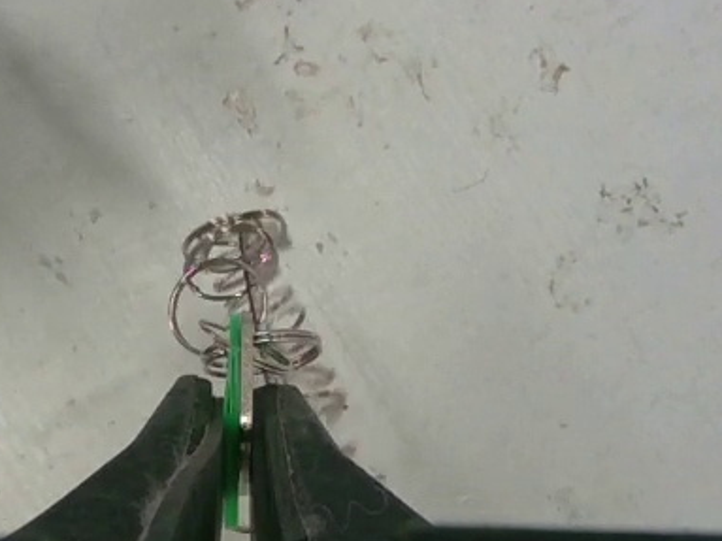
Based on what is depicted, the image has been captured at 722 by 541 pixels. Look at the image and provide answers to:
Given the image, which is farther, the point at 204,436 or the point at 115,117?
the point at 115,117

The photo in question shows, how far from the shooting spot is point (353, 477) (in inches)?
3.78

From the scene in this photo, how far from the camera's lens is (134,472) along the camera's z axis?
0.093 m

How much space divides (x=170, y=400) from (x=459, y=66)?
26.4 centimetres

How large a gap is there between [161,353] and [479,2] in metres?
0.202

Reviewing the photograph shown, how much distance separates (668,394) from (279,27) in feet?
0.720

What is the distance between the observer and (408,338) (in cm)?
33.1

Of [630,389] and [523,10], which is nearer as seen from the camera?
[630,389]

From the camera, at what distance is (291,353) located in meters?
0.321

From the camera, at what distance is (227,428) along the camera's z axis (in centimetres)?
12.1

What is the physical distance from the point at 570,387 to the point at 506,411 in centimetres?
2.9

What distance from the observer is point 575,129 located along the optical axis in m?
0.362

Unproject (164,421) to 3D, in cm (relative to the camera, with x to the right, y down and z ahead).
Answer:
(-2.8, 2.1, 11.3)

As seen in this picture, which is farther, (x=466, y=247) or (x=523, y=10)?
(x=523, y=10)

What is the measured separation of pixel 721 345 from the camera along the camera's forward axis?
35.6cm

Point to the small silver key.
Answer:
[236,387]

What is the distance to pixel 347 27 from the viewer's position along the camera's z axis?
0.351 m

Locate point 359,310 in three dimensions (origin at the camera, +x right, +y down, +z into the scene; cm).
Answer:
(-0.2, 1.6, 33.0)
